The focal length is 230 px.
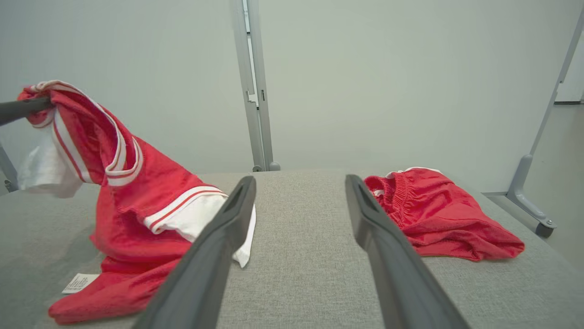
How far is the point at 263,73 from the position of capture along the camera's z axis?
0.719m

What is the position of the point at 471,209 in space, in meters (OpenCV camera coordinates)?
(0.236, 0.059, 0.286)

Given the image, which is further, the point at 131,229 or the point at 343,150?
the point at 343,150

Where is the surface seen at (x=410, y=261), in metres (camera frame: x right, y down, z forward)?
(0.034, 0.028, 0.064)

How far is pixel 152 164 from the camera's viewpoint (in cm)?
28.3

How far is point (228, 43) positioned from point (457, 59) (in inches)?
27.94

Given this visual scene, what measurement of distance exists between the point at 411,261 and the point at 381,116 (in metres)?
0.777

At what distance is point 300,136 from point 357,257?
1.899 ft

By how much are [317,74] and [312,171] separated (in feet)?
1.227

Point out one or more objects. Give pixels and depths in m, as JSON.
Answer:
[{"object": "garment", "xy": [137, 183], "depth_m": 0.262}, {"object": "shorts", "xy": [438, 214], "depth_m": 0.274}]

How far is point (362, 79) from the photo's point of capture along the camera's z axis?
0.718 meters

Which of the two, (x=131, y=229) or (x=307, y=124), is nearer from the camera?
(x=131, y=229)

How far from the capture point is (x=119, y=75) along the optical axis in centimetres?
70.9

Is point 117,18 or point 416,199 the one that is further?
point 117,18

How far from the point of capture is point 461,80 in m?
0.708

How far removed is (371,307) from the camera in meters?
0.216

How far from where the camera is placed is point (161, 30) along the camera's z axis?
65.8 cm

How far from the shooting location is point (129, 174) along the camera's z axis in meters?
0.249
